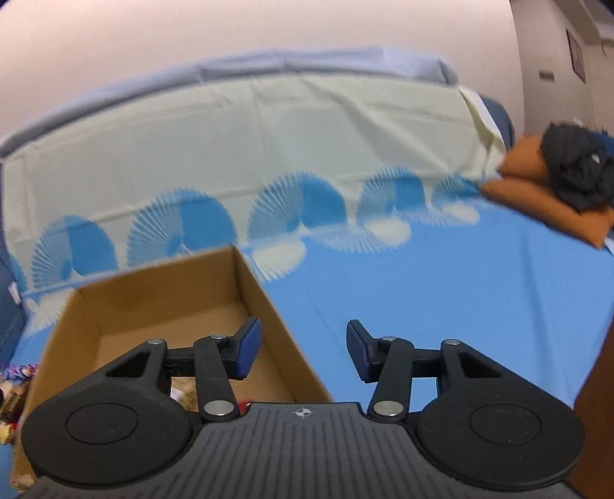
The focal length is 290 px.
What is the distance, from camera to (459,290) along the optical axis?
1.540 feet

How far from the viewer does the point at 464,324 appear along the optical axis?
1.278ft

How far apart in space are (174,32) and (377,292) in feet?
2.923

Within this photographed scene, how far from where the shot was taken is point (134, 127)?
1.780ft

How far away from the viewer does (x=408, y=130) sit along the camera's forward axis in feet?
2.623

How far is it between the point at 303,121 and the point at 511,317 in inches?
25.51

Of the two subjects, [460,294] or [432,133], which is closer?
[460,294]

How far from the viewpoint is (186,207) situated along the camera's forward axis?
630 millimetres

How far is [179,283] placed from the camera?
416 mm

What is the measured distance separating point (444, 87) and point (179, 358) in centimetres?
116.7

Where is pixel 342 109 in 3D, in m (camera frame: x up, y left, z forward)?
(0.411, -0.103, 0.714)

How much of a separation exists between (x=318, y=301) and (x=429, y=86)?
0.866 m

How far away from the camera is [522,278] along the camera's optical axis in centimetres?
46.8

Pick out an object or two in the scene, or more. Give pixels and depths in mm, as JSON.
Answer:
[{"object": "orange cushion", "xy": [537, 200], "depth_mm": 709}]

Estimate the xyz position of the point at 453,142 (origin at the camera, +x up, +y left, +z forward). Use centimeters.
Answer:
(41.6, -53.6, 87.9)

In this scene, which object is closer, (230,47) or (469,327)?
(469,327)

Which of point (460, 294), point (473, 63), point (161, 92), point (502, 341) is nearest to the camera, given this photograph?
point (502, 341)

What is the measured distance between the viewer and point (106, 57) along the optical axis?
1.711 feet
